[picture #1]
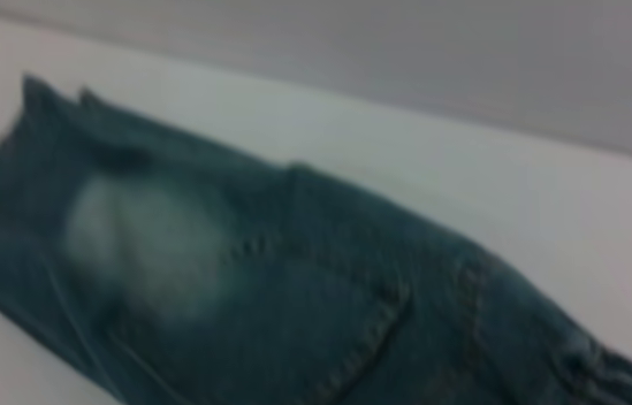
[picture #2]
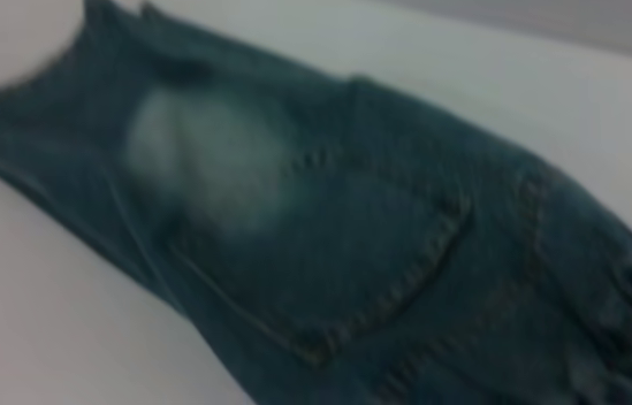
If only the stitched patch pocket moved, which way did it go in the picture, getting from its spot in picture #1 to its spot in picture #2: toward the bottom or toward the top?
toward the top
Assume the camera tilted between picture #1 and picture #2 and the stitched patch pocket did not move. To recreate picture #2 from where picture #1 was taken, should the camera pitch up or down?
down
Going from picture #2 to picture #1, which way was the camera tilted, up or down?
up
